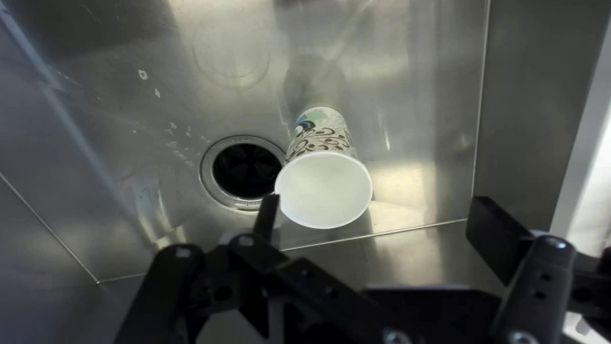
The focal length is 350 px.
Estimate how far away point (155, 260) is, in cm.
10.4
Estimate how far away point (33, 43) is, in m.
0.337
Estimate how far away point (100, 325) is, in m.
0.488
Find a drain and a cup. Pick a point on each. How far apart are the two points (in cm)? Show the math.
Drain: at (240, 160), depth ≈ 45.7 cm
Cup: at (323, 188), depth ≈ 32.7 cm
Offset across the image ≈ 10.6 cm
Depth offset = 45.7 - 32.7 = 13.0 cm
Total distance = √(offset across the image² + depth offset²) = √(10.6² + 13.0²) = 16.8 cm
